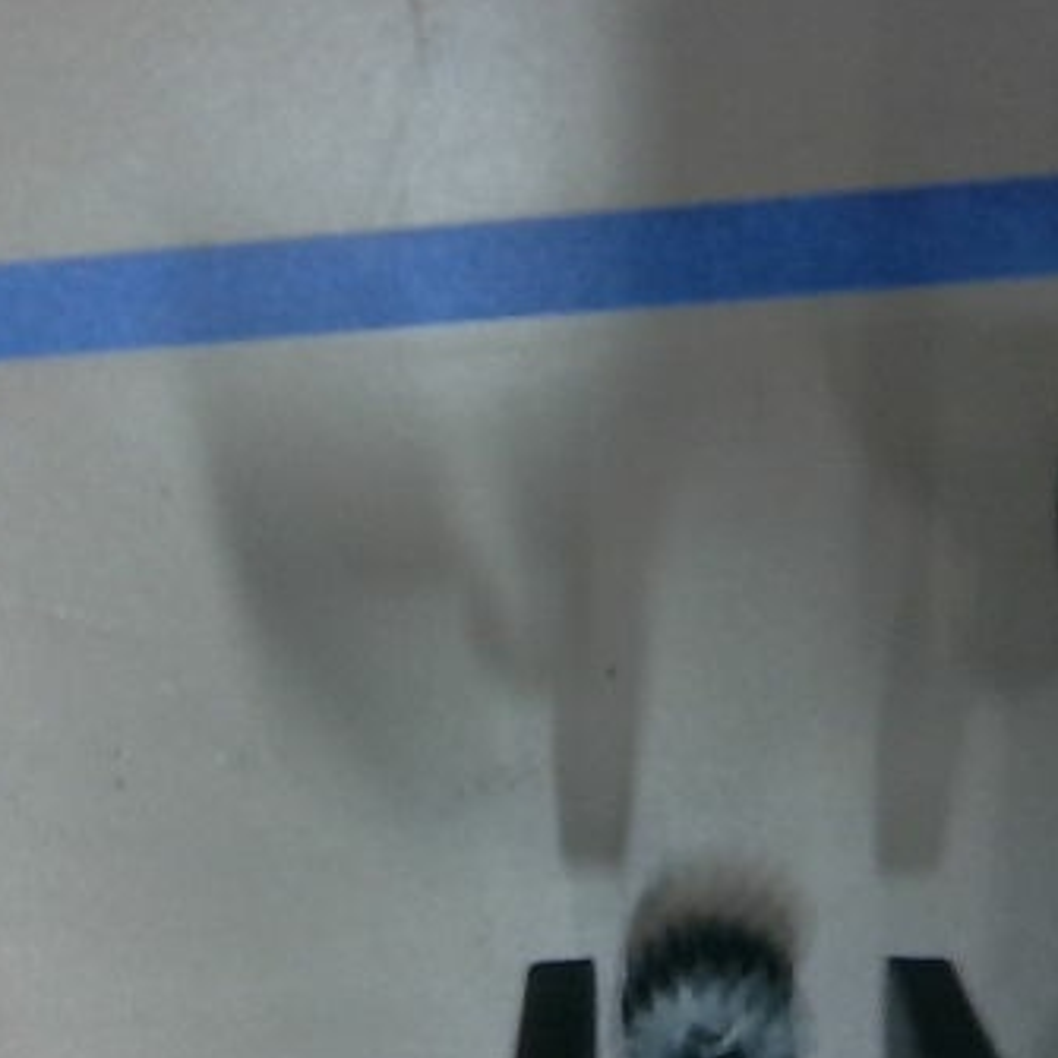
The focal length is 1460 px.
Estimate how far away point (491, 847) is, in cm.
17.2
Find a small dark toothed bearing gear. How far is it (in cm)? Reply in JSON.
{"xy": [712, 1037], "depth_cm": 17.5}
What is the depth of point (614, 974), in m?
0.18
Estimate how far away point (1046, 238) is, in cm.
14.4
